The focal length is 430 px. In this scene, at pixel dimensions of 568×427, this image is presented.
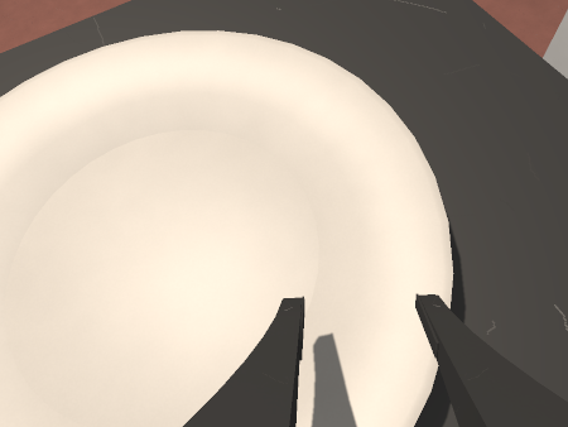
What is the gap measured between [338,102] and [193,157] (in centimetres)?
6.6

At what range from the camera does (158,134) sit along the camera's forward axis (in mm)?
195

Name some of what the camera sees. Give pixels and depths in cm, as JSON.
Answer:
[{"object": "plate", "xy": [168, 269], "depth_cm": 16.5}]

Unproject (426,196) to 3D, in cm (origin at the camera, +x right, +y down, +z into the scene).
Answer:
(5.0, -0.6, 14.7)

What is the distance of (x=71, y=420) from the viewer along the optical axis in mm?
146

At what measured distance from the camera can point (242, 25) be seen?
22.7 centimetres

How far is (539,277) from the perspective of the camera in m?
0.148

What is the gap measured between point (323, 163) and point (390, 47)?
8.1cm

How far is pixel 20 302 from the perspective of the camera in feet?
0.549

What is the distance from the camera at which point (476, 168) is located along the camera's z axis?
17.0 cm

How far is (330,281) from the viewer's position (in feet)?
0.499

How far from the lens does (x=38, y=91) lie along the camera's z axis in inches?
7.75

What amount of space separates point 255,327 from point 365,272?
0.043 m

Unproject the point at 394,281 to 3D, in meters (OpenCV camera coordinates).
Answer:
(0.037, 0.022, 0.140)
